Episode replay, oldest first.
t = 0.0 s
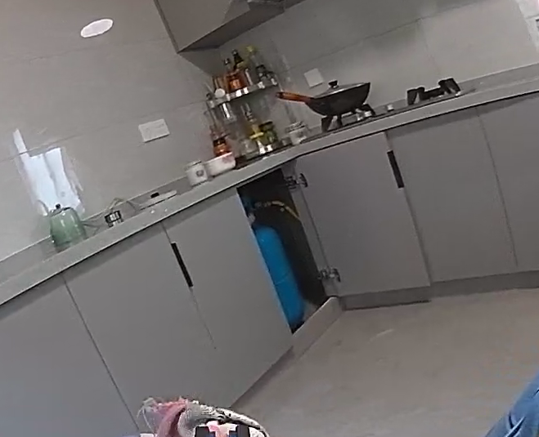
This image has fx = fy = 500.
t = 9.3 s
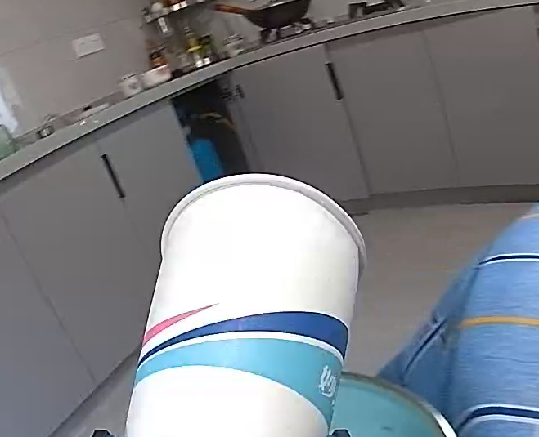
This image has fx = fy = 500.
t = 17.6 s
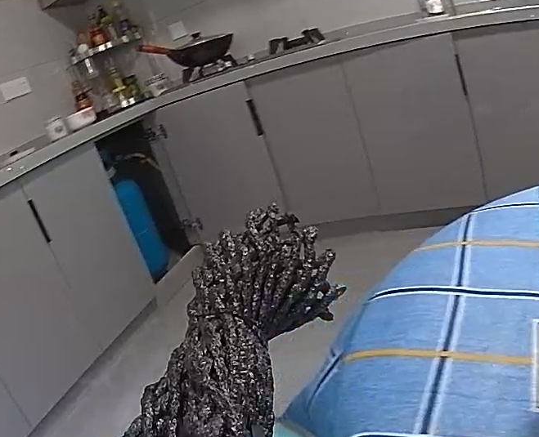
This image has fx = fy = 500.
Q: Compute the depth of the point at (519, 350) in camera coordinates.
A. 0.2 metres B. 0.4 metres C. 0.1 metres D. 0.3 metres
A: D
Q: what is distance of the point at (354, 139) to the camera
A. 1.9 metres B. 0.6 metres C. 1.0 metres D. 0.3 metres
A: A
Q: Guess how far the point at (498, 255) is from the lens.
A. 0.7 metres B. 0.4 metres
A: B
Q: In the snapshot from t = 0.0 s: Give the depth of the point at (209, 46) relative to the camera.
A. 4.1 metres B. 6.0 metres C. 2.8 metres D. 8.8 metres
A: C
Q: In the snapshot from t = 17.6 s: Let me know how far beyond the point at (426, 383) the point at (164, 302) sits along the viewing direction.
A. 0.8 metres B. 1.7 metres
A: B
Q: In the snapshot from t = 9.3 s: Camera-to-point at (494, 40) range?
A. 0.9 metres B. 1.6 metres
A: B
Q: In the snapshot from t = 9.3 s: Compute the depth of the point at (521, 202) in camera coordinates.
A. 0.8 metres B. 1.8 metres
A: B
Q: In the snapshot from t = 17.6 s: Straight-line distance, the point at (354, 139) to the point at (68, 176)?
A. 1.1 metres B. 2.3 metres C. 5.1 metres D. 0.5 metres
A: A
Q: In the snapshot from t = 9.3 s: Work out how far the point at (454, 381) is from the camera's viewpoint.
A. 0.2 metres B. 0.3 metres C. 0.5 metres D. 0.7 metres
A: B
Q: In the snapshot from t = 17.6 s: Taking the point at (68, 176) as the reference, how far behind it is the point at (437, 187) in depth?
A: 0.3 metres.
